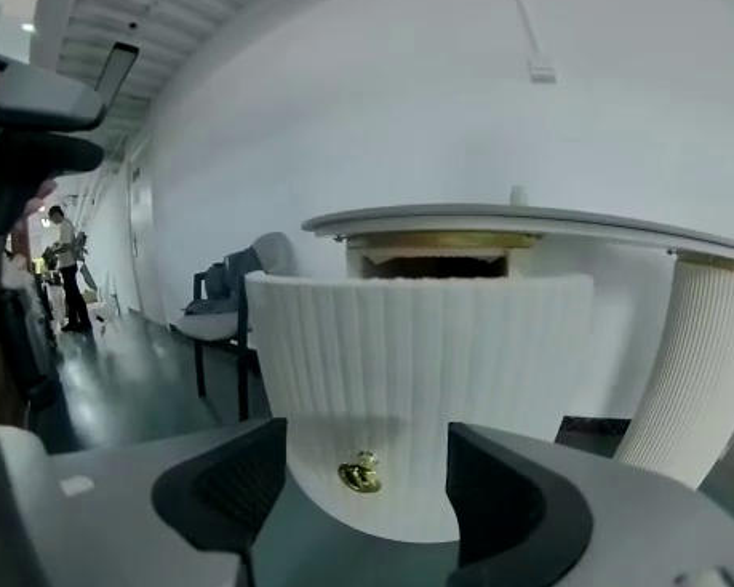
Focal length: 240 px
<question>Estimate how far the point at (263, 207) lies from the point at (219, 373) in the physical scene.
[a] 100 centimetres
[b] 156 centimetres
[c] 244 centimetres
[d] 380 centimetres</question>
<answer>[a]</answer>
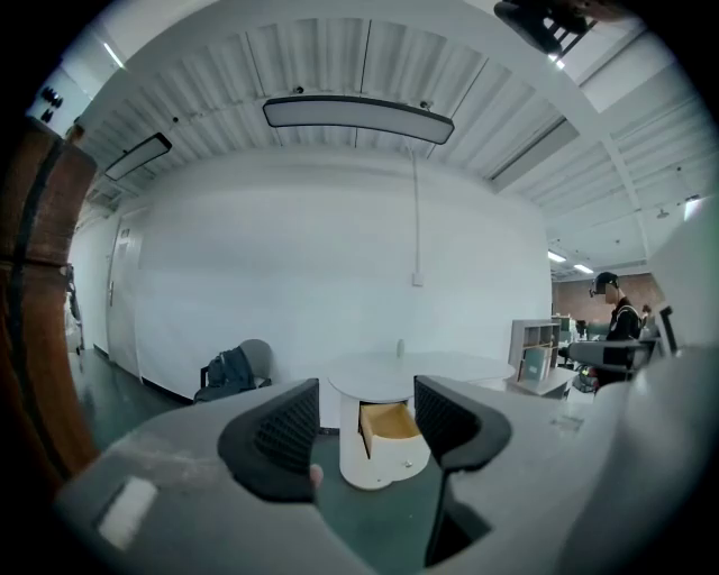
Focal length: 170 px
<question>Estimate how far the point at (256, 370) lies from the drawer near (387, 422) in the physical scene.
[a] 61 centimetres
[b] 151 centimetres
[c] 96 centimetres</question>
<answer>[c]</answer>
